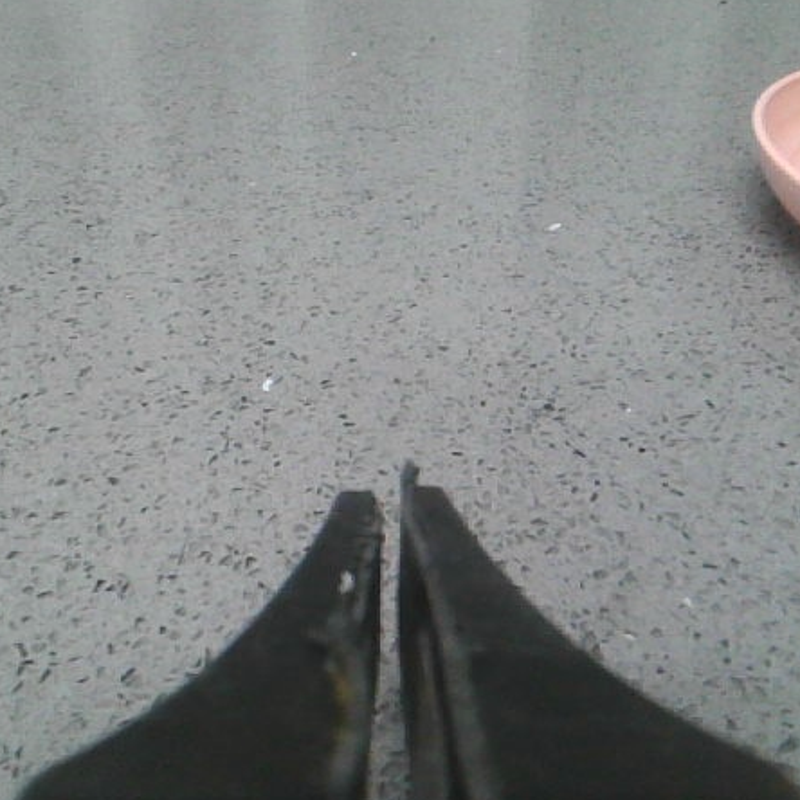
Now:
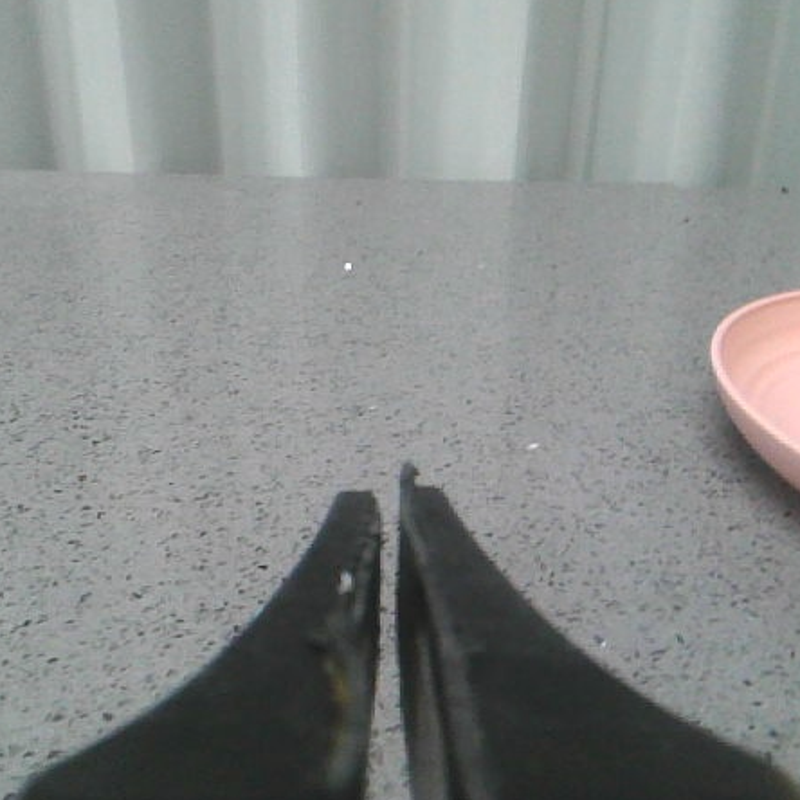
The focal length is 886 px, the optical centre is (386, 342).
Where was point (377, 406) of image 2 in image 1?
[389, 190]
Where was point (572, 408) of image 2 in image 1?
[597, 188]
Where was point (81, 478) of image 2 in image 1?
[76, 259]
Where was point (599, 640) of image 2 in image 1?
[624, 407]
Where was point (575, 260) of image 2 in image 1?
[602, 44]
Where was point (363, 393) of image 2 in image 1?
[372, 177]
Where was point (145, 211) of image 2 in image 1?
[132, 0]
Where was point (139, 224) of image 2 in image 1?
[127, 13]
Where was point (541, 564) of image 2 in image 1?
[563, 337]
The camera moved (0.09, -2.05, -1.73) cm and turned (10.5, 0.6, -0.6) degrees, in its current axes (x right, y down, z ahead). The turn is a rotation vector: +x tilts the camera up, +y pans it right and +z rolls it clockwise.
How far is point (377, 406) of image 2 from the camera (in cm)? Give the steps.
Match in image 1: (389, 190)
Lens distortion: small
Corrected for the turn = (389, 190) rotated by (-10.5, -0.6, 0.6) degrees = (380, 354)
Shift in y = 354 − 406 = -52 px
Pixels from centre = 354 − 342 = 12 px
Depth = (focal length × move down − pixels from centre × move ahead) / shift = (886 × (-2.05) − 12 × (-1.73)) / (-52) = (-1816.3 − (-20.76)) / (-52) = -1795.54 / (-52) = 34.5 cm
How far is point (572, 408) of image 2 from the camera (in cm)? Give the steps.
Match in image 1: (597, 188)
Lens distortion: small
Corrected for the turn = (597, 188) rotated by (-10.5, -0.6, 0.6) degrees = (585, 354)
Shift in y = 354 − 408 = -54 px
Pixels from centre = 354 − 342 = 12 px
Depth = (focal length × move down − pixels from centre × move ahead) / shift = (886 × (-2.05) − 12 × (-1.73)) / (-54) = (-1816.3 − (-20.76)) / (-54) = -1795.54 / (-54) = 33.3 cm
